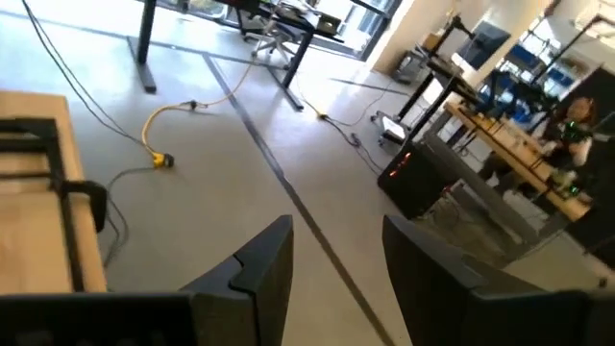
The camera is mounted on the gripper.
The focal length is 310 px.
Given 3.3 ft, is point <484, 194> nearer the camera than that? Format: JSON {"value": false}
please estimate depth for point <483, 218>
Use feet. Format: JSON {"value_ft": 10.5}
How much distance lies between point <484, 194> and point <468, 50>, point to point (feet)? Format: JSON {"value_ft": 4.8}
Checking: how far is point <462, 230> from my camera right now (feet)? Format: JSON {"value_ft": 9.3}
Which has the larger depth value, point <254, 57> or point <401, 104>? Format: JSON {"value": "point <401, 104>"}
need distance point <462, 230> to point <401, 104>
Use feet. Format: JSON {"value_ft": 8.4}
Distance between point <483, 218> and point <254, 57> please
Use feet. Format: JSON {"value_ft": 9.9}
